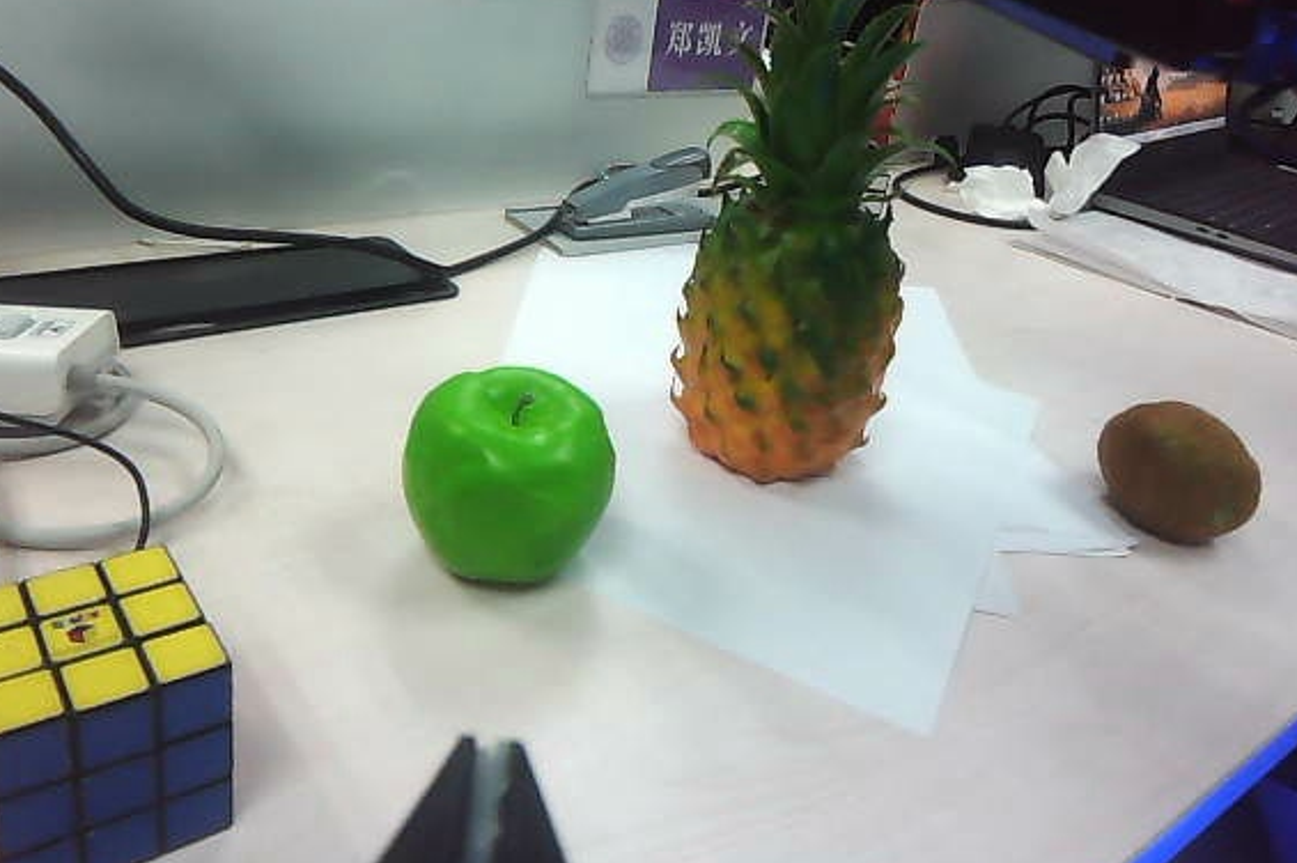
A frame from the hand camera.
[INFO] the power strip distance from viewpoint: 43 cm.
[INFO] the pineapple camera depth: 43 cm.
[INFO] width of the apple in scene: 8 cm.
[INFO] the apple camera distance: 36 cm.
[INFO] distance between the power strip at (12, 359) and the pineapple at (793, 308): 32 cm.
